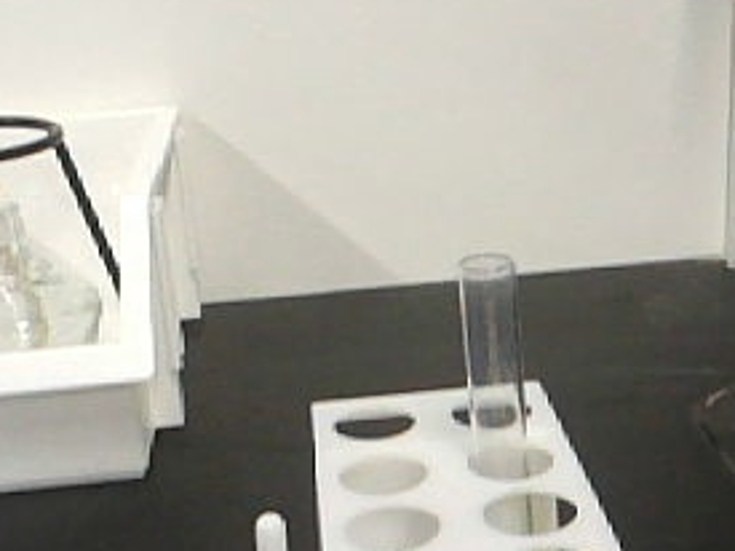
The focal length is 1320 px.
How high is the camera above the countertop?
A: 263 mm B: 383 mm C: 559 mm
A

